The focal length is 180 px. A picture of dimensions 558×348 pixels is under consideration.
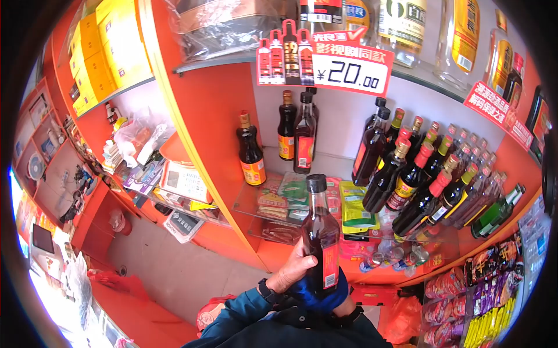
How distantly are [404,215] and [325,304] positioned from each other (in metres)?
0.299

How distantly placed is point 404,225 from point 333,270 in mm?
243

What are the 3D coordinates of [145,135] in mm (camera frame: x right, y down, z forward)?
(-705, -197, 685)

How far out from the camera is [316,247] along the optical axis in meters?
0.272

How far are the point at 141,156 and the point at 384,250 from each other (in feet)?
3.815

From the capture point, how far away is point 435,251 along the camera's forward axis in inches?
23.20

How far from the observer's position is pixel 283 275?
0.319 metres

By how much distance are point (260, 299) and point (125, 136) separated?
89.7 centimetres

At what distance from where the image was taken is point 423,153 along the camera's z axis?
315mm

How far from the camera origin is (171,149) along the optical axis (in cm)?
53.7

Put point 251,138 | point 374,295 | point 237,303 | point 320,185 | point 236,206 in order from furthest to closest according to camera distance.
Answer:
point 374,295
point 236,206
point 251,138
point 237,303
point 320,185

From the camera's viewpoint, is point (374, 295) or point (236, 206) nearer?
point (236, 206)

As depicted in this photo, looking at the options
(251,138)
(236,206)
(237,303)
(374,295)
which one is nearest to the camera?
(237,303)

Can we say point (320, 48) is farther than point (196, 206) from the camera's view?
No

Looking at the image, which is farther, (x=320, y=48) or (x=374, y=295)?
(x=374, y=295)

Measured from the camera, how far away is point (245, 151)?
0.457 m

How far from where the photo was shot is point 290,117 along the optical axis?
0.513m

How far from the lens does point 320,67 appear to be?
167mm

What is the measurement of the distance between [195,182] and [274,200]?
0.962ft

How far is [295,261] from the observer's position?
0.301 meters

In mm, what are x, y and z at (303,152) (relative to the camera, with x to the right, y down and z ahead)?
(54, -62, 505)

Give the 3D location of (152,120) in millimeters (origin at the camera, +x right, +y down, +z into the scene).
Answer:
(-649, -267, 668)

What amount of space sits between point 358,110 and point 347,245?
0.540m
